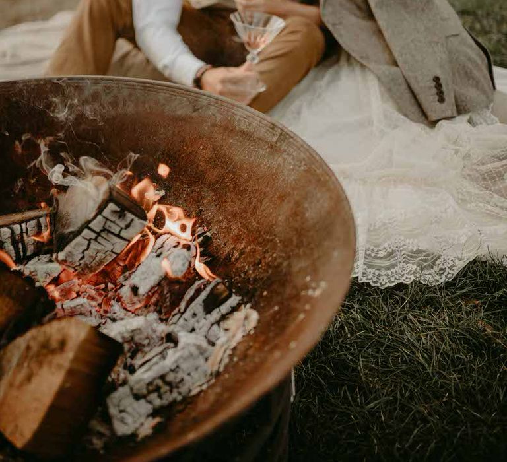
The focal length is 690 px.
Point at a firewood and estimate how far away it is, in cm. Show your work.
Location: (100, 234)
Edge pixels: (61, 263), (140, 205)
Apparent span = sqrt((140 - 61)**2 + (263 - 205)**2) = 98 px
True span ~ 14.0 cm
Depth = focal length * true span / apparent span = 690 * 14.0 / 98 = 98.6 cm
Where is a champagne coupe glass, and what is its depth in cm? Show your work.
Location: (256, 33)
Edge pixels: (254, 11), (261, 91)
Apparent span = sqrt((261 - 254)**2 + (91 - 11)**2) = 80 px
True span ~ 14.0 cm
Depth = focal length * true span / apparent span = 690 * 14.0 / 80 = 120.8 cm
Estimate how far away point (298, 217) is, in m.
0.940
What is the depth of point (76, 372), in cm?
82.7
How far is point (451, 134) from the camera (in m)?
1.411
